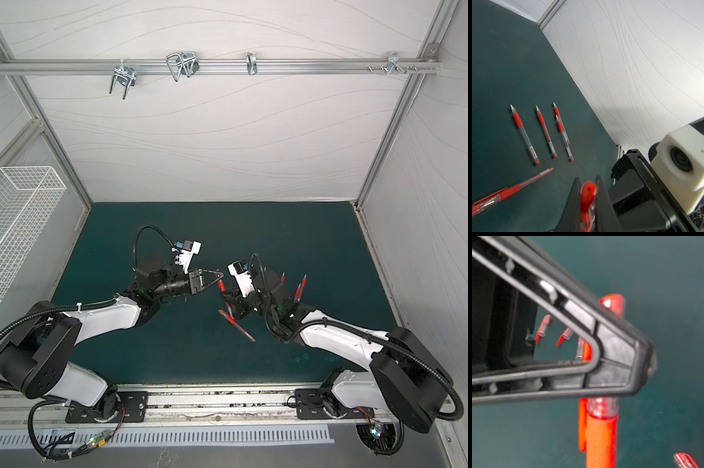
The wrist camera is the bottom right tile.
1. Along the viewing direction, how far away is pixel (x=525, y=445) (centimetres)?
Estimated at 26.9 cm.
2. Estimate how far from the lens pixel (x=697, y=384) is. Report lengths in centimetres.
Around 25.0 cm.
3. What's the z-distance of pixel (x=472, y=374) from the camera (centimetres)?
Looks like 9.2 cm.
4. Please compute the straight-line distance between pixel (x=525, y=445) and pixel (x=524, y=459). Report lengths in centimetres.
Close to 1.5 cm.
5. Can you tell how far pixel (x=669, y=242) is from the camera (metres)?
I'd estimate 0.405 m.
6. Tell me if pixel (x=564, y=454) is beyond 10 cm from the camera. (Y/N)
Y.
